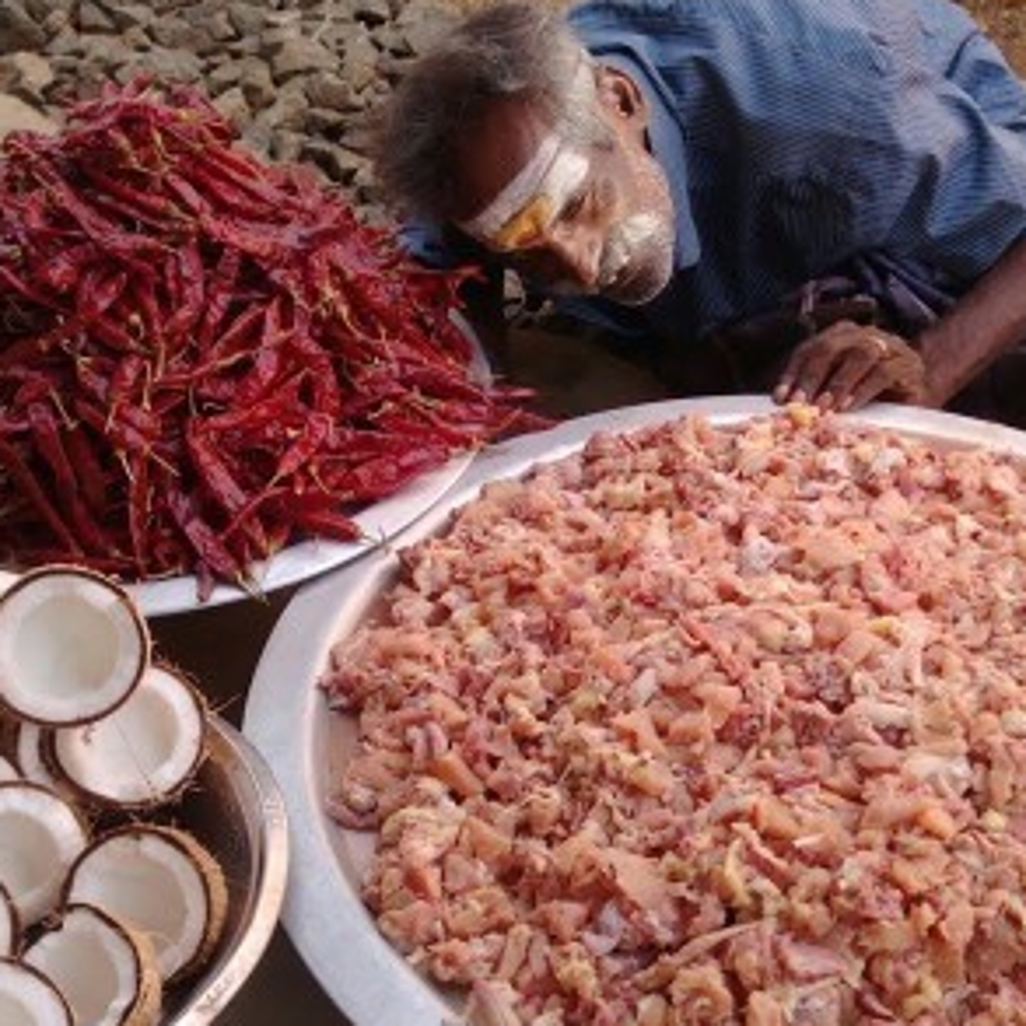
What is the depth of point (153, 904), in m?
2.027
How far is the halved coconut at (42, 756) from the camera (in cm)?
212.5
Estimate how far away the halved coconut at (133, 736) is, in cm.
215.8
